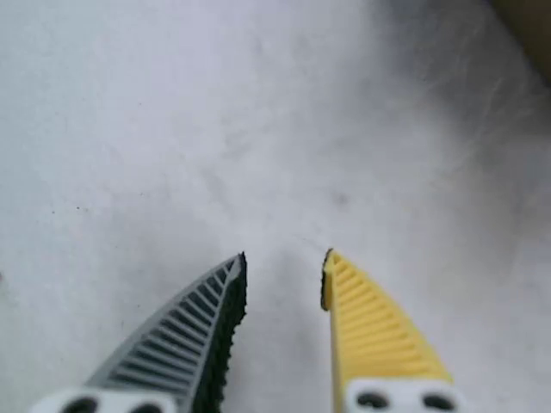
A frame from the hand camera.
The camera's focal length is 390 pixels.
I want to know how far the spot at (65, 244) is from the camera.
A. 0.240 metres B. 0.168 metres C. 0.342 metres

A

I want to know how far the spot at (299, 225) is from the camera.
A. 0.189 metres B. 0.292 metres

A

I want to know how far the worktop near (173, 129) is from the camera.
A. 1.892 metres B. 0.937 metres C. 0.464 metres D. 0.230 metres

D

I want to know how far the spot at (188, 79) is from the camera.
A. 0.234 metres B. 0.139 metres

A

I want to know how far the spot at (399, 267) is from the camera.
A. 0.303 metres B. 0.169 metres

B

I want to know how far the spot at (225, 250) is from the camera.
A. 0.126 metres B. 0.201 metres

B

